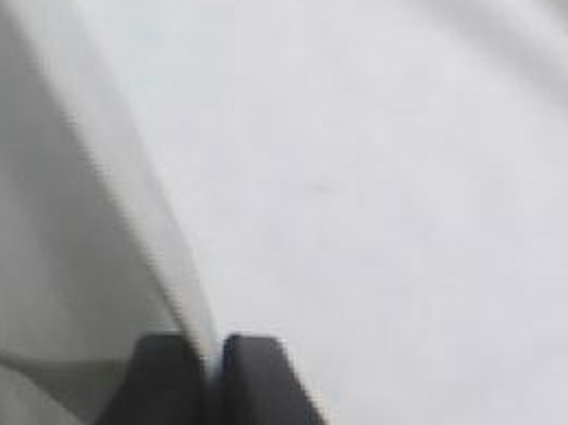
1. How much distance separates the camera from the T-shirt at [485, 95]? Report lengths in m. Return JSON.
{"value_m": 0.259}
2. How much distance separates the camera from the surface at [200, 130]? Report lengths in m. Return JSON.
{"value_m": 0.245}
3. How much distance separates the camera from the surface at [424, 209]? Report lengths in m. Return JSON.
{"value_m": 0.263}
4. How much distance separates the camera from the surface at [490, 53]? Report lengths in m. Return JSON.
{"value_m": 0.256}
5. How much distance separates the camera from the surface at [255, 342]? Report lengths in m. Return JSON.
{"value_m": 0.115}
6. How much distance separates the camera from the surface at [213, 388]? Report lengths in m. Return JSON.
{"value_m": 0.106}
